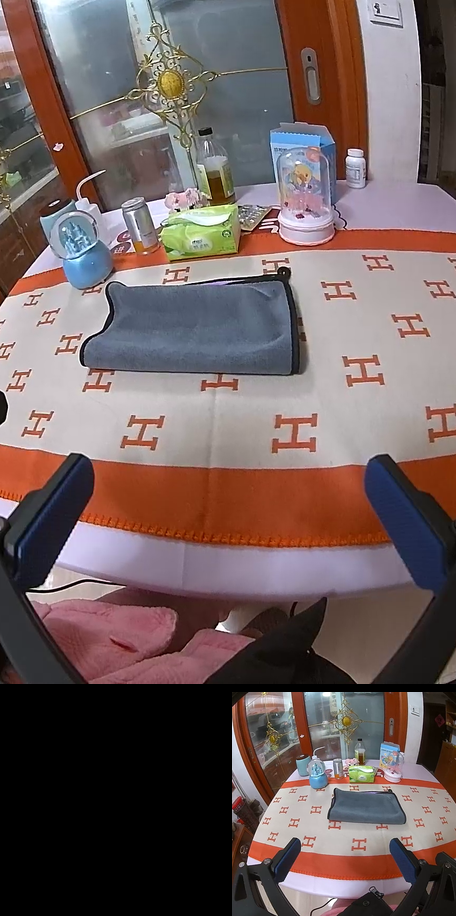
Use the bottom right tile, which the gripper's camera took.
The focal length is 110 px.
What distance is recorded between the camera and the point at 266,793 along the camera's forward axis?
1.140 meters

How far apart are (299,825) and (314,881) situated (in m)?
0.225

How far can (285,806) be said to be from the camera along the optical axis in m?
0.476

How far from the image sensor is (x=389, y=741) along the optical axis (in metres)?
0.707

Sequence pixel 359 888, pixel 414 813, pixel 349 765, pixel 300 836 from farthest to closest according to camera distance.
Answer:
pixel 349 765
pixel 414 813
pixel 300 836
pixel 359 888

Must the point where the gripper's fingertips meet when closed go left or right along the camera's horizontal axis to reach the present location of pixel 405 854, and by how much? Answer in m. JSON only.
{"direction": "right", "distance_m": 0.055}

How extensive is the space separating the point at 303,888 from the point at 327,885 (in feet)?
0.250

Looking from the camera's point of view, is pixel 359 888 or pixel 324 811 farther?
pixel 324 811

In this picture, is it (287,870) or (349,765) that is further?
(349,765)

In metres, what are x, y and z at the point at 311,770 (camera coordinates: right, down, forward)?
(-0.157, -0.167, 0.488)

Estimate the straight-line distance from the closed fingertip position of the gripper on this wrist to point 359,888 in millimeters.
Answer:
219

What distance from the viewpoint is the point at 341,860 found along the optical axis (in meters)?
0.288

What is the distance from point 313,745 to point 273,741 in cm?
43.1

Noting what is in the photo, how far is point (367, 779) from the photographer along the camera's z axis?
542 millimetres

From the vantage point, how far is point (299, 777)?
0.676 m

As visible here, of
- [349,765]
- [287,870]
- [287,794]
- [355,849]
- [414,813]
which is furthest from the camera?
[349,765]

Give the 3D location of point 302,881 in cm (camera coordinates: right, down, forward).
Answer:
(-12.8, 23.2, 24.0)

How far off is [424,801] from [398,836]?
29.0 centimetres

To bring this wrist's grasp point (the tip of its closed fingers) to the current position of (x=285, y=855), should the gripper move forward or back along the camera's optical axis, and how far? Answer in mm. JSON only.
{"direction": "back", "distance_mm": 54}

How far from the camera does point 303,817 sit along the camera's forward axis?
422 mm

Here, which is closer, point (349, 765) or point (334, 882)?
point (334, 882)

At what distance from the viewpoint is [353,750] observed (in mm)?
820

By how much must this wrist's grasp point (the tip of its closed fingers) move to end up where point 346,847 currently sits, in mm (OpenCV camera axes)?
(10, 97, 192)

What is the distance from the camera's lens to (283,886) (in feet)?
0.731

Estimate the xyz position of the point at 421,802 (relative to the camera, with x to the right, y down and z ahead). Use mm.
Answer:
(397, -14, 437)

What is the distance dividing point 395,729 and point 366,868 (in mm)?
937

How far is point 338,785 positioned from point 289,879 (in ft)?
1.592
